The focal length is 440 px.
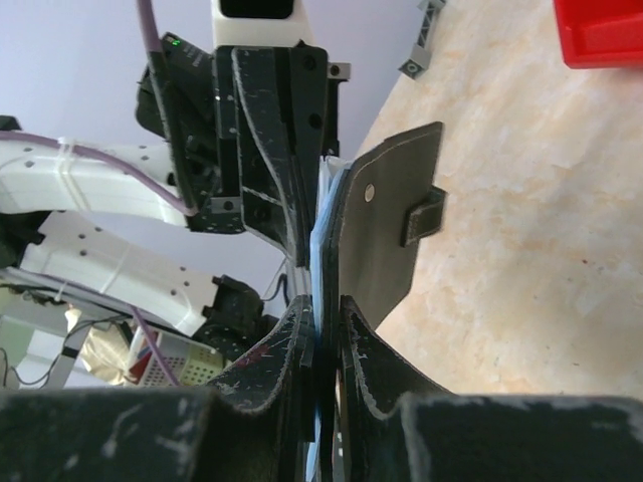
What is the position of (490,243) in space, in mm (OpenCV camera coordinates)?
(134, 2, 337)

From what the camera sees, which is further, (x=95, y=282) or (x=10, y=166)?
(x=95, y=282)

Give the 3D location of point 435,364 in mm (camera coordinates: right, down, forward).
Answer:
(91, 98, 340)

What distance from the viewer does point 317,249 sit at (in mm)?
123

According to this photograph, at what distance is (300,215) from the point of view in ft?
0.676

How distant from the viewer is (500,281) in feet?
1.016

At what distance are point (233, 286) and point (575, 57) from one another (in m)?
0.431

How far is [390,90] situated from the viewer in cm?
74.7

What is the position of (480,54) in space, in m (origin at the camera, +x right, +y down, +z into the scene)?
(0.178, -0.208, 0.477)

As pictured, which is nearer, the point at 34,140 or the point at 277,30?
the point at 277,30

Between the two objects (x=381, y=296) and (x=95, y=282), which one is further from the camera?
(x=95, y=282)

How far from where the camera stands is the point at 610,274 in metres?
0.234

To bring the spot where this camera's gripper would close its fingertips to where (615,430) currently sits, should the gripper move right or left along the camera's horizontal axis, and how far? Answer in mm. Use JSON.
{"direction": "right", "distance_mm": 20}

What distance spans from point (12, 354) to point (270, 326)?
1.827 ft

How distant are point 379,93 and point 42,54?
532mm

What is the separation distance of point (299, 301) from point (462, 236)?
27.5 cm

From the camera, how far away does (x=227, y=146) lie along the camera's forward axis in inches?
10.18

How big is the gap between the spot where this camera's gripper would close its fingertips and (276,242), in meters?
0.089

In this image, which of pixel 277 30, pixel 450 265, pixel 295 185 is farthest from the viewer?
pixel 450 265

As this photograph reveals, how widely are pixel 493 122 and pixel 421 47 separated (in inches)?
10.55

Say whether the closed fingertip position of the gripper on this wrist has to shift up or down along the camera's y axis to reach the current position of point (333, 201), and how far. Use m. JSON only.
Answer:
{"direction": "up", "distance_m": 0.033}

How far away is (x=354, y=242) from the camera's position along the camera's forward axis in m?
0.148

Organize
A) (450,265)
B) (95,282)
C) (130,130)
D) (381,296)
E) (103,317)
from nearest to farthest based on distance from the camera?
(381,296), (450,265), (95,282), (130,130), (103,317)

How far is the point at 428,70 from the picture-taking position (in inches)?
23.48

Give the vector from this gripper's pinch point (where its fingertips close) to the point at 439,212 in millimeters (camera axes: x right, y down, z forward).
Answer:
(50, -34, 41)

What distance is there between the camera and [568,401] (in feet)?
0.107

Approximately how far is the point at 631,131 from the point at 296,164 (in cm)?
20.8
